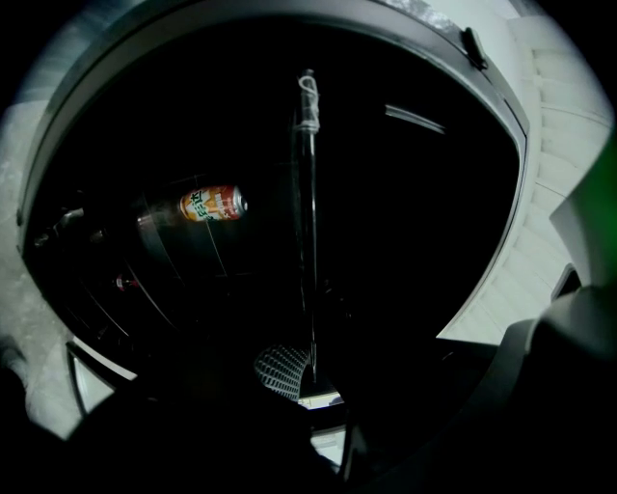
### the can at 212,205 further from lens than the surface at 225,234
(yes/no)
no

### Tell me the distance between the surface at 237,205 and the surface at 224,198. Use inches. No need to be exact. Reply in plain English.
~1 inch

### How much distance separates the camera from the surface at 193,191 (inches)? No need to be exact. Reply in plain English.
It's 8 inches away.

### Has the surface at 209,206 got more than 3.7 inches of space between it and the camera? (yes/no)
yes

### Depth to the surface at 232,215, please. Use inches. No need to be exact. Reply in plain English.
That's 9 inches.

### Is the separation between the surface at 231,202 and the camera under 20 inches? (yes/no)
yes

